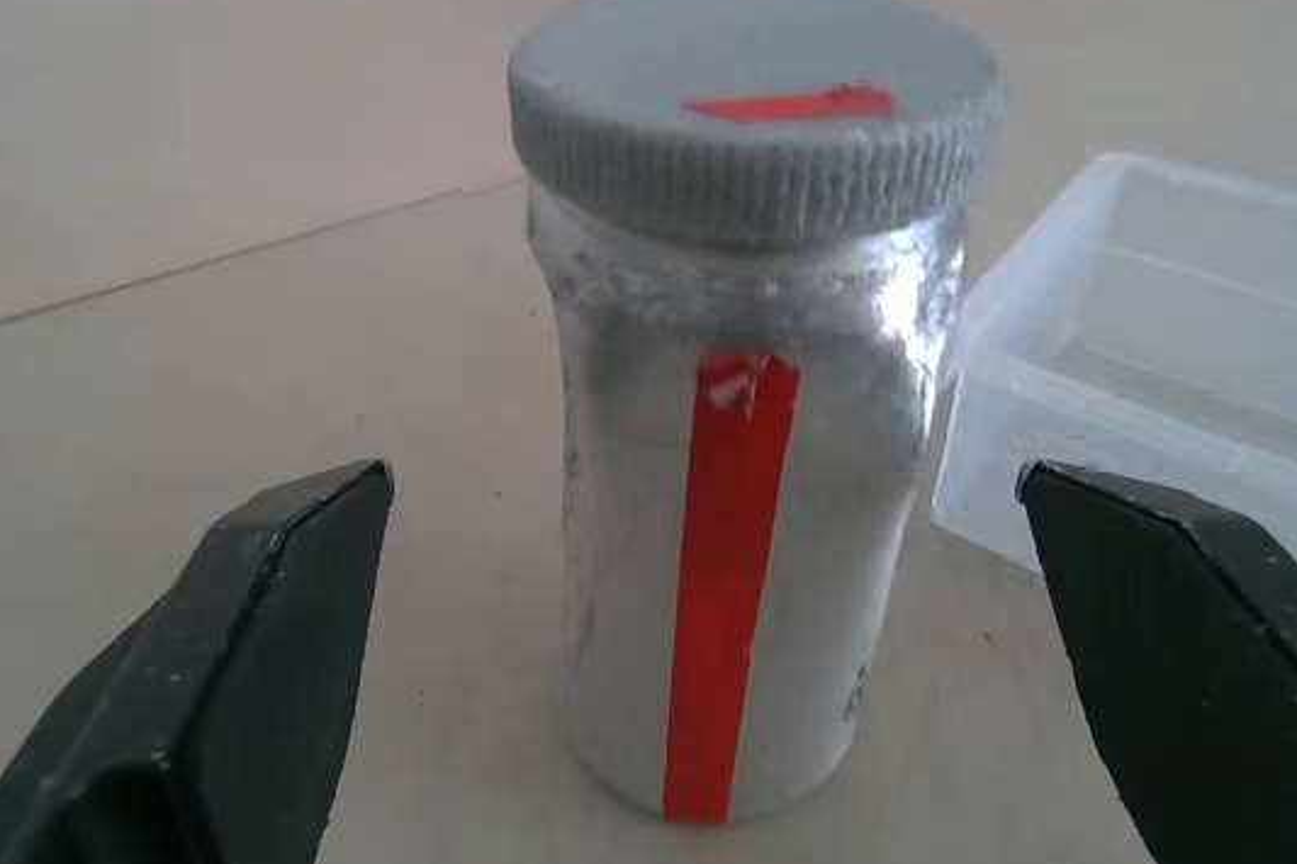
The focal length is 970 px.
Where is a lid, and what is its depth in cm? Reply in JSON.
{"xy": [723, 110], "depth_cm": 8.3}
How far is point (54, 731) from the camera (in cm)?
6.0
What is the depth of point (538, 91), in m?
0.087
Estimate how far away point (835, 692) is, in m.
0.131
